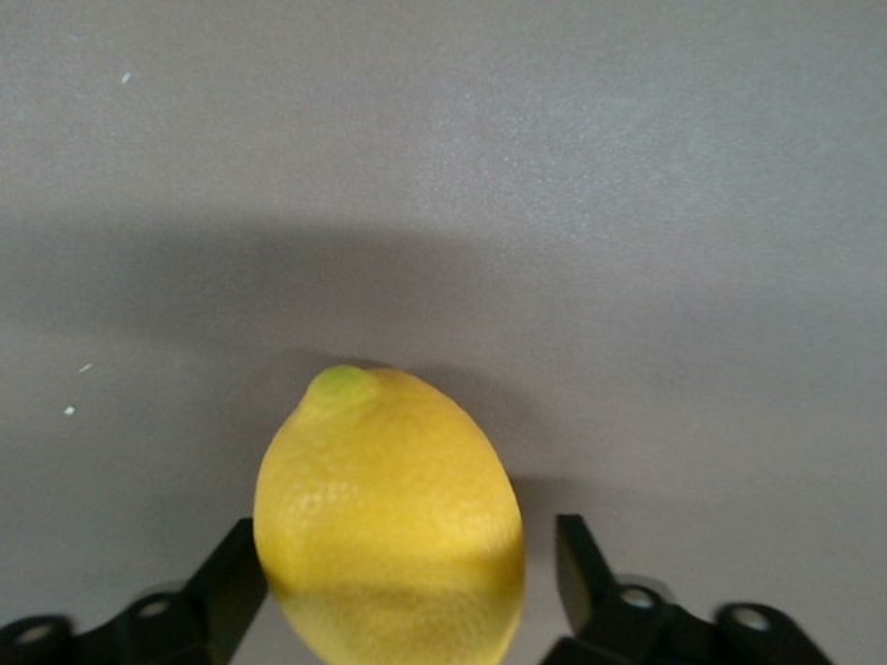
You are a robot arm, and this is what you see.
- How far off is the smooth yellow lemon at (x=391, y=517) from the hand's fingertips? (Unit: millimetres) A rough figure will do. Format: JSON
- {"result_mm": 54}
